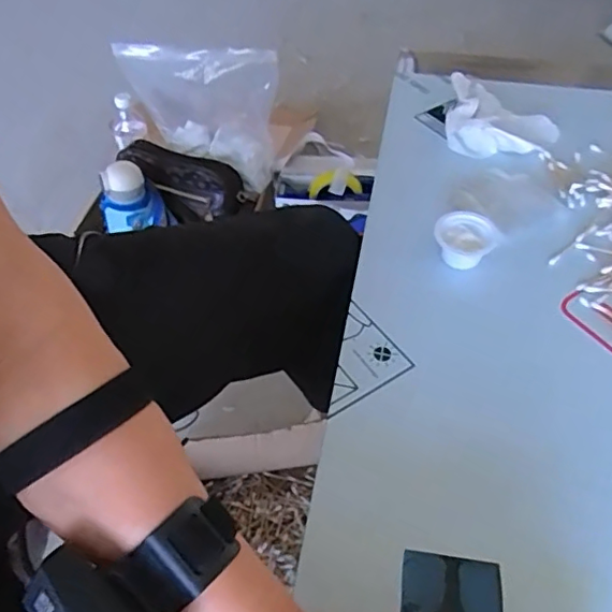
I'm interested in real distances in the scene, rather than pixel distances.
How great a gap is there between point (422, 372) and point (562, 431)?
0.354ft

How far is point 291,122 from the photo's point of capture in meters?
1.44

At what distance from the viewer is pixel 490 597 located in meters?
0.37

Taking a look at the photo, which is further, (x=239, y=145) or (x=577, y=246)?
(x=239, y=145)

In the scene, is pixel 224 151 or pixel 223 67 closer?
pixel 223 67

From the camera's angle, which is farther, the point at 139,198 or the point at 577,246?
the point at 139,198

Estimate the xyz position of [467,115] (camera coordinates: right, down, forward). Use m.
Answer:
(0.174, -0.205, 0.647)

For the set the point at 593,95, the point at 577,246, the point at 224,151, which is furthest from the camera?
the point at 224,151

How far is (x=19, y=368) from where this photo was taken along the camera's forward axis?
27.2 cm

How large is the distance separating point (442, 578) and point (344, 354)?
0.582 ft

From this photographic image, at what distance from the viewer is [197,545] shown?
0.926ft

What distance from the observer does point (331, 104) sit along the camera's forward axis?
1.59 meters

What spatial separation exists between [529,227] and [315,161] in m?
0.75

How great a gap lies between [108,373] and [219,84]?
35.93 inches

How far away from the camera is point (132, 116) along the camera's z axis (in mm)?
1196

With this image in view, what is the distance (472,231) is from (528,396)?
15.6 centimetres

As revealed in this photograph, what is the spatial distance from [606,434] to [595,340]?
90 mm

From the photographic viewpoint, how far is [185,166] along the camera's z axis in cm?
110.0

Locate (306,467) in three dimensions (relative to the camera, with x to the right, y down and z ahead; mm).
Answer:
(1, 233, 868)

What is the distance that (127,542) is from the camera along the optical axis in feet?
0.92

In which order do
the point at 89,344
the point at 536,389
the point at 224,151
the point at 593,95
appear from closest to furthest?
the point at 89,344
the point at 536,389
the point at 593,95
the point at 224,151

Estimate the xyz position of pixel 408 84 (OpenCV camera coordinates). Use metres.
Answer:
(0.126, -0.273, 0.741)

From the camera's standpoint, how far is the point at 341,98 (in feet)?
5.25
